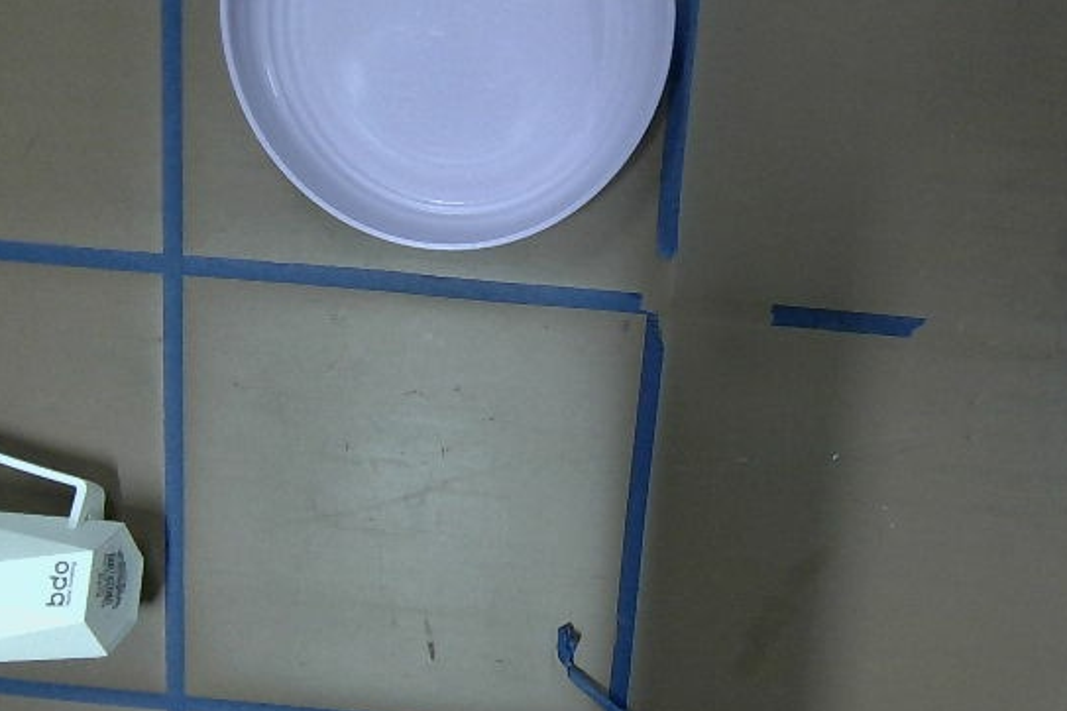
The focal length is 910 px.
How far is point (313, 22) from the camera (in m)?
0.41
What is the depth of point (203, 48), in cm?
42.4
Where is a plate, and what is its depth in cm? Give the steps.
Position in the image: (452, 89)
Edge pixels: (236, 91), (661, 91)
Size in the image = 661 - 236 = 425 px
Actual size ≈ 19.0 cm
Distance = focal length * actual size / size in the image = 910 * 19.0 / 425 = 40.7 cm
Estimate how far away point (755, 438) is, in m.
0.46
